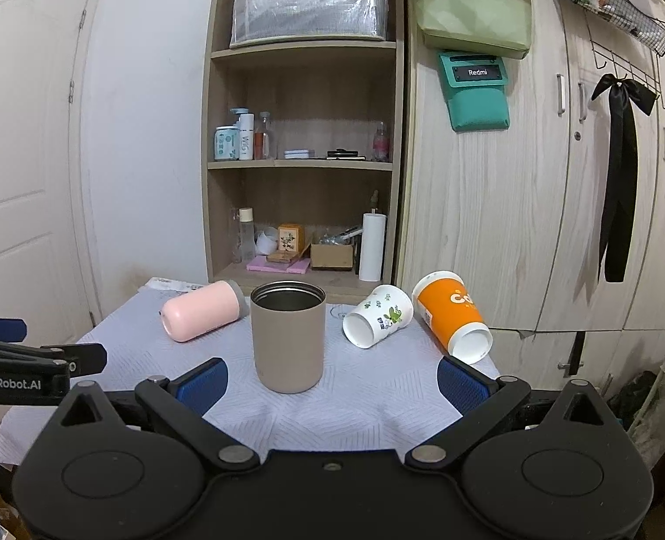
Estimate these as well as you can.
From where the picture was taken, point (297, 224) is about 39.0in away.
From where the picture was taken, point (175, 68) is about 38.1in away.
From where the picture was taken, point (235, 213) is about 36.5in away.
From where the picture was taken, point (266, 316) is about 11.3in away.
